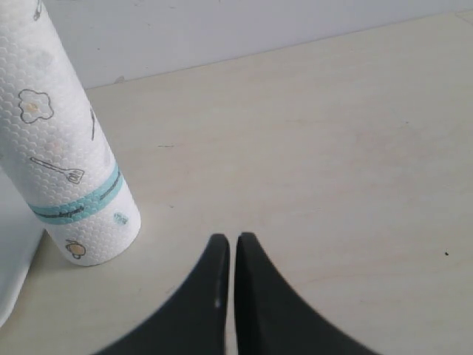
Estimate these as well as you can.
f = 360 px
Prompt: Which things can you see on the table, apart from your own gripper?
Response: A patterned paper towel roll and a pale object at the left edge

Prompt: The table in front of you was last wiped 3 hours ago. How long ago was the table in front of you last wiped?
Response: The table was last wiped 3 hours ago.

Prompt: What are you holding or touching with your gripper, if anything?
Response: Nothing

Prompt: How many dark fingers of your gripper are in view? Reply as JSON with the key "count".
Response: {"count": 2}

Prompt: how far r the fingers from the roll near (63, 148)
[centimetres]
Response: 20.4

